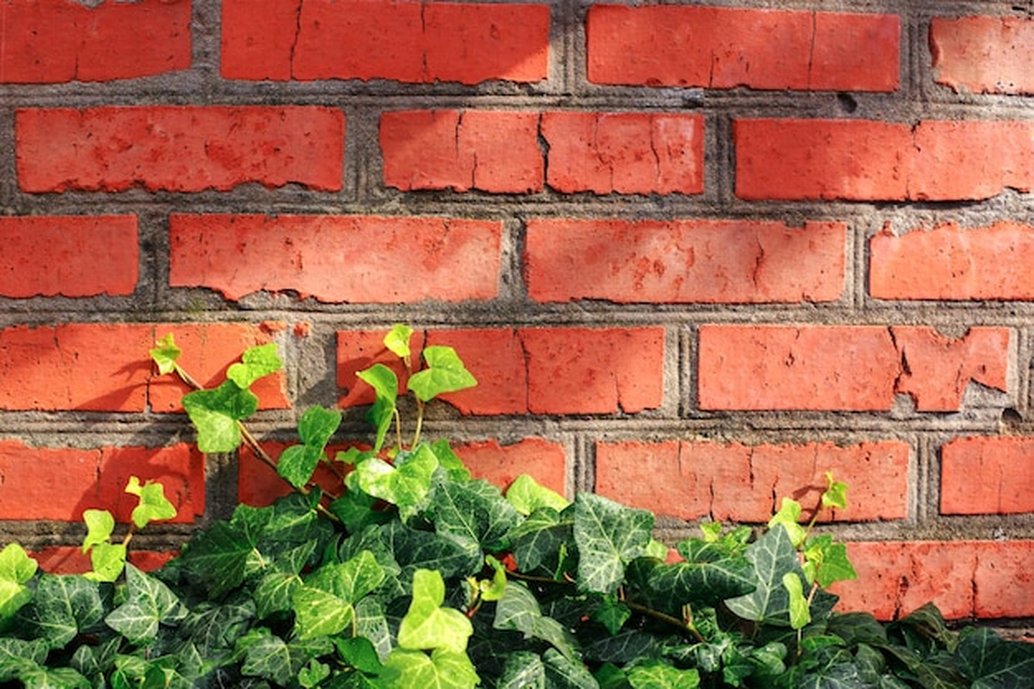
Could a parallel gripper set to 12 centimeters close around the green ivy leaf near (608, 541)?
A) Yes
B) No

A

From end to end, how long is the young light green leaf near (380, 400)?
A) 11 centimeters
B) 6 centimeters
C) 34 centimeters
D) 19 centimeters

B

Give an estimate of the distance between the young light green leaf near (380, 400) and the brick near (337, 258).
A) 6 centimeters
B) 21 centimeters
C) 11 centimeters
D) 38 centimeters

C

What is the depth value of the young light green leaf near (380, 400)?
A) 102 centimeters
B) 72 centimeters

A

What's the z-distance of the green ivy leaf near (608, 541) from the camera?
A) 173 centimeters
B) 93 centimeters
C) 593 centimeters
D) 320 centimeters

B

